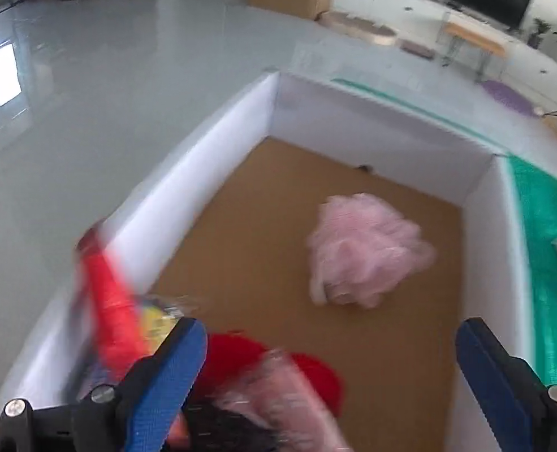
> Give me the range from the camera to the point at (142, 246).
25.7 centimetres
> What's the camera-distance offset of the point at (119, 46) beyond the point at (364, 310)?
157.4 centimetres
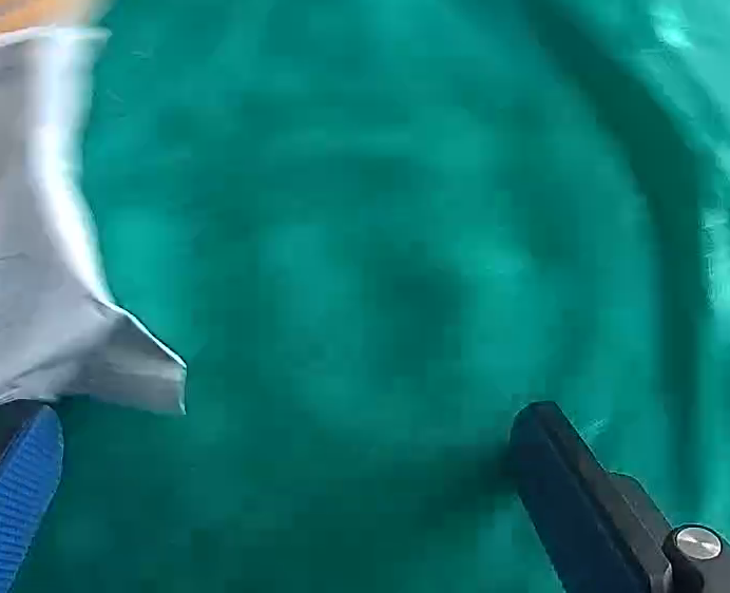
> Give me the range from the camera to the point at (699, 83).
17.6 centimetres
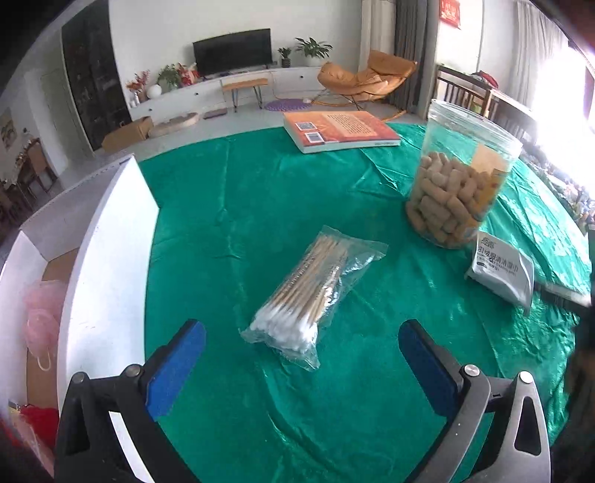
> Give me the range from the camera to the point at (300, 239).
25.3 centimetres
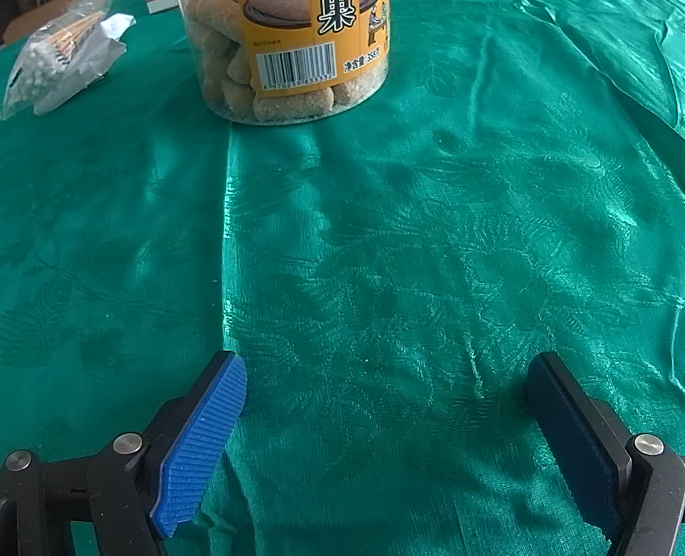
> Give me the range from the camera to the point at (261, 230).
15.1 centimetres
